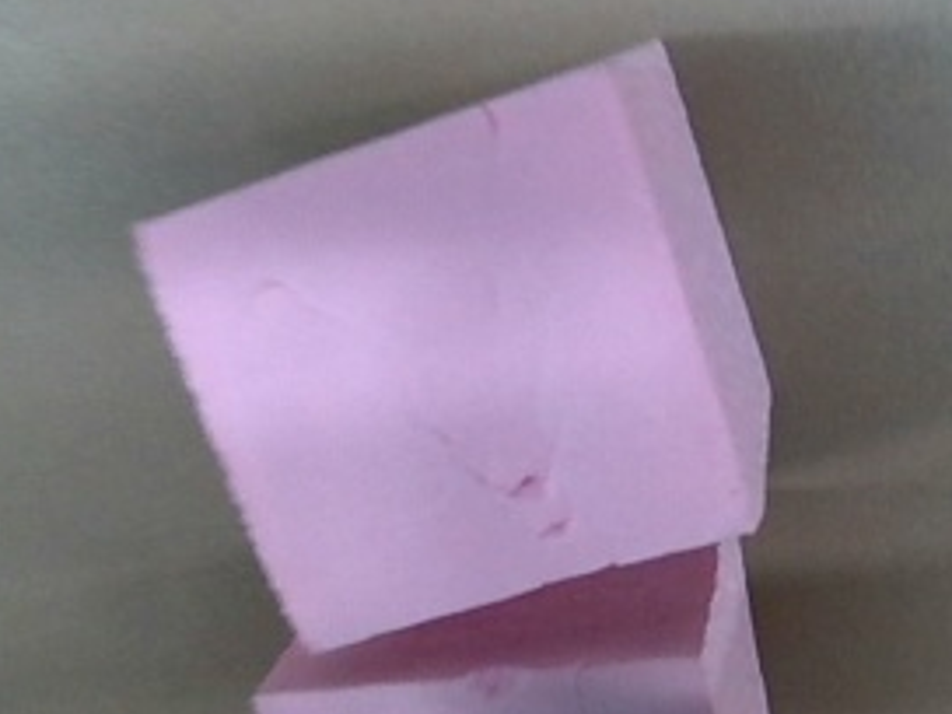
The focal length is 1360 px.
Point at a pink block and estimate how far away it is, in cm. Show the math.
Pixel: (467, 341)
Opposite edges: (395, 135), (550, 582)
Size in the image = √((550 − 395)² + (582 − 135)²) = 473 px
True size ≈ 5.9 cm
Depth = focal length × true size ÷ size in the image = 1360 × 5.9 ÷ 473 = 17.0 cm
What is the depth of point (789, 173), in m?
0.212
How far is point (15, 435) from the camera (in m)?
0.239
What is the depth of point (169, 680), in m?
0.248
